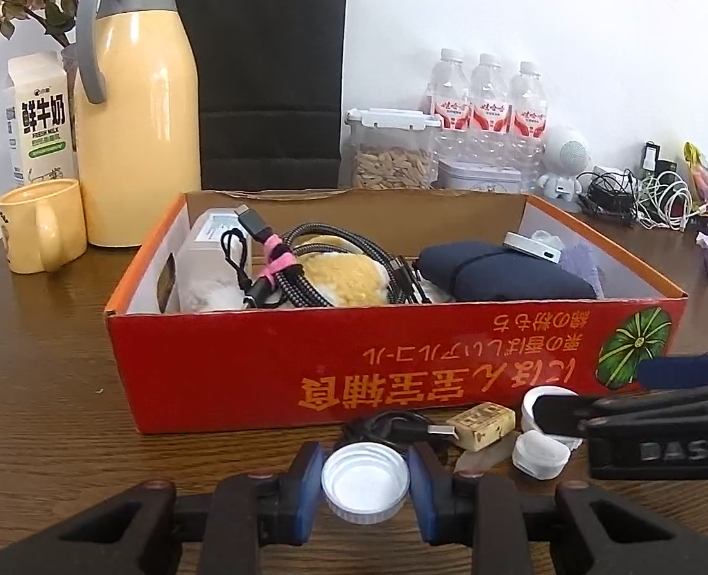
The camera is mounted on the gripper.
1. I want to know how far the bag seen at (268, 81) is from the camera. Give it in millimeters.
557
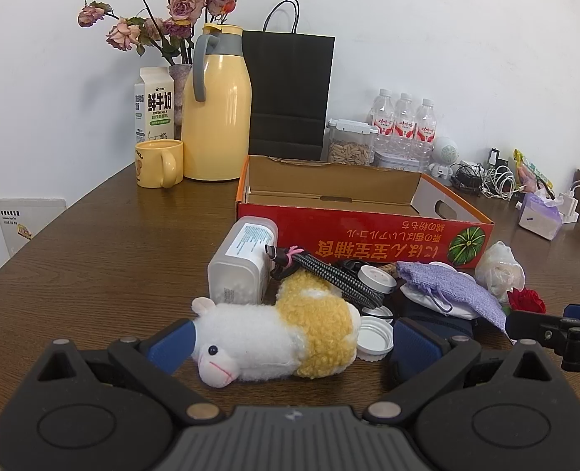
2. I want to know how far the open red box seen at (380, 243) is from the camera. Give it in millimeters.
344
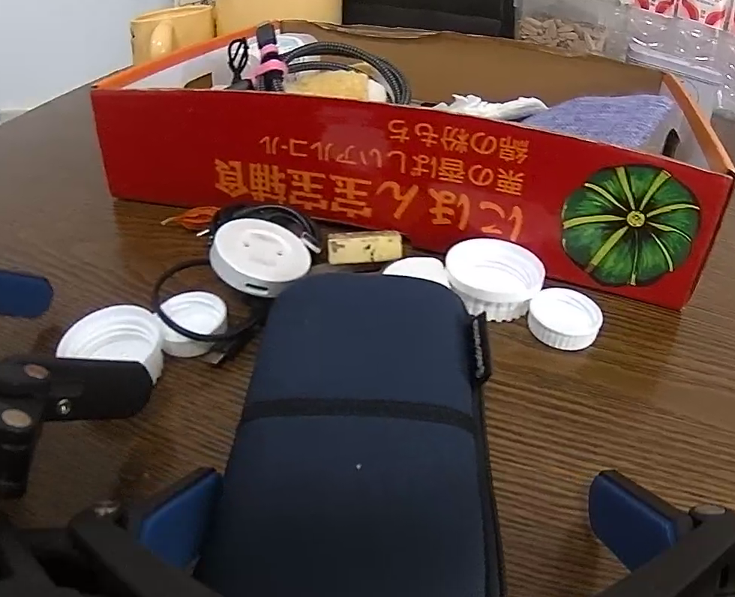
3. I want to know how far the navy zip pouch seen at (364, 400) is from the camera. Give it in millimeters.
139
